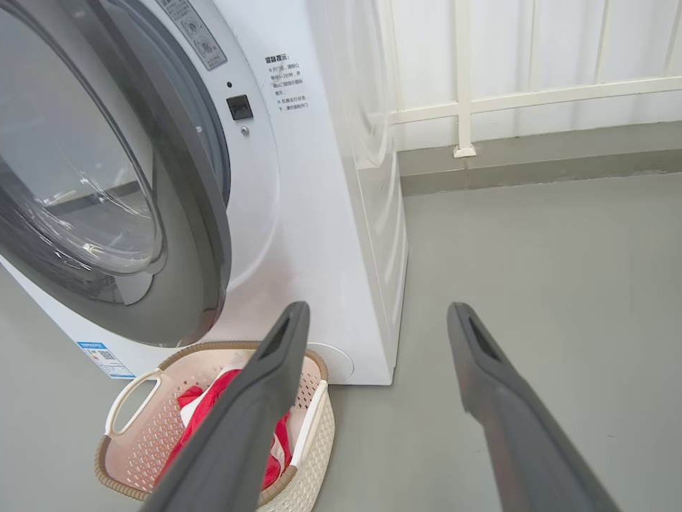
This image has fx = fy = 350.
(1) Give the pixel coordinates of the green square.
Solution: This image doesn't seem to have a green square in it.
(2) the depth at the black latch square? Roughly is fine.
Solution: 37 centimetres
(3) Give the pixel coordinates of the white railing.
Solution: (x=551, y=93)
